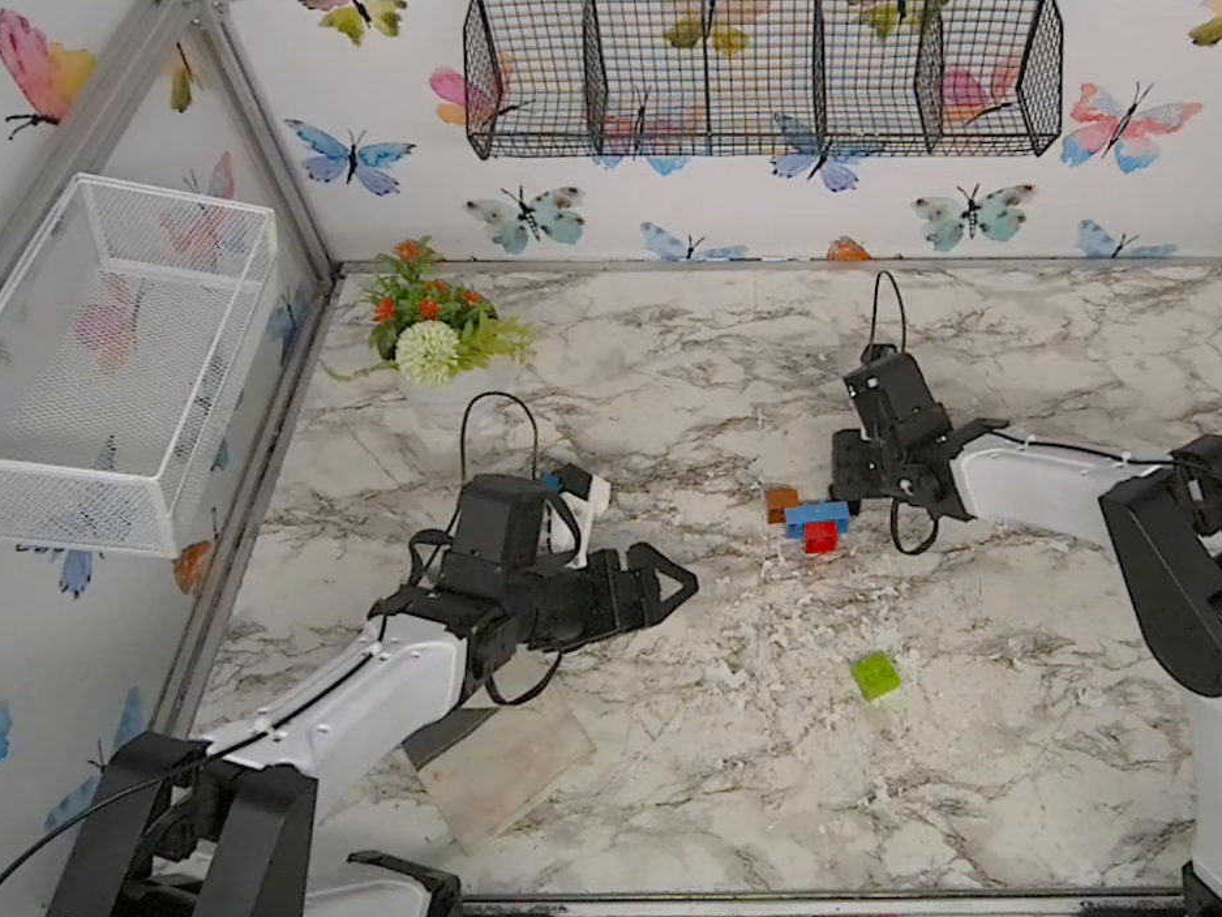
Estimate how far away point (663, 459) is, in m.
1.057
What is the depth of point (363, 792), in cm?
83.8
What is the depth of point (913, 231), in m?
1.244
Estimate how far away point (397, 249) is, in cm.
97.4
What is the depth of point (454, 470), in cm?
104.8
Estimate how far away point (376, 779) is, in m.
0.848
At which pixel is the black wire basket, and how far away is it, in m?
(624, 46), 0.999 m
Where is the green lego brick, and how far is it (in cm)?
(877, 676), 89.1 cm
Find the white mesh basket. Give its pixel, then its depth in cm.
(110, 351), 88.8 cm
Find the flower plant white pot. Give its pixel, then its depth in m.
(446, 343), 0.940 m
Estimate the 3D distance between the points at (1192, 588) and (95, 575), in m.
0.872
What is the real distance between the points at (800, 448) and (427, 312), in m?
0.414
